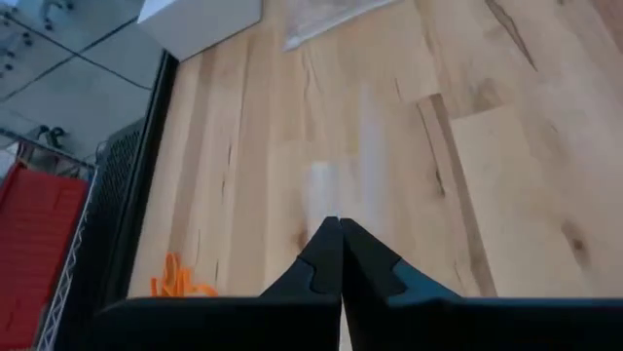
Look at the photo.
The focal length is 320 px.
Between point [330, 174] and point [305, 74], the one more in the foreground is point [330, 174].
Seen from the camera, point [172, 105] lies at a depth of 46.2 centimetres.
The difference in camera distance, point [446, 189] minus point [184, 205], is -12.7 centimetres.
